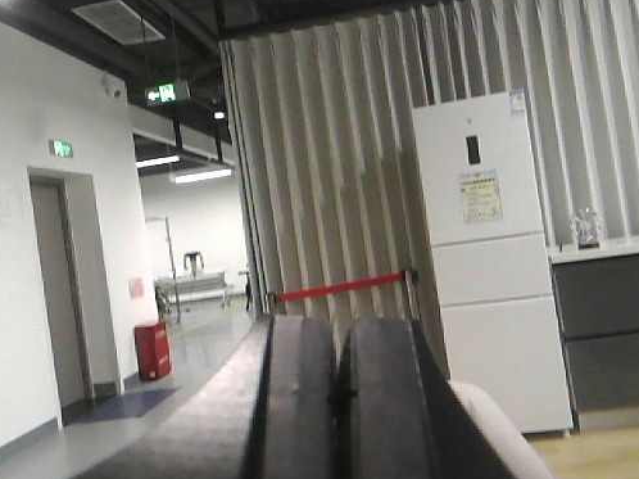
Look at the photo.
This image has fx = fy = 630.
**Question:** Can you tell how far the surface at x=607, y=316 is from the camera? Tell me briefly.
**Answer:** Its depth is about 3.34 m.

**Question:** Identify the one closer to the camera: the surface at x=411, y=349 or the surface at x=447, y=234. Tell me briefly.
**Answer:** The surface at x=411, y=349 is the nearer one.

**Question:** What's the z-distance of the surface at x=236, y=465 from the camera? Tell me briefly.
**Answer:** Approximately 0.08 m.

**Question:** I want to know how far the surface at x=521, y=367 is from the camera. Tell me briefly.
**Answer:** It's 3.37 m away.

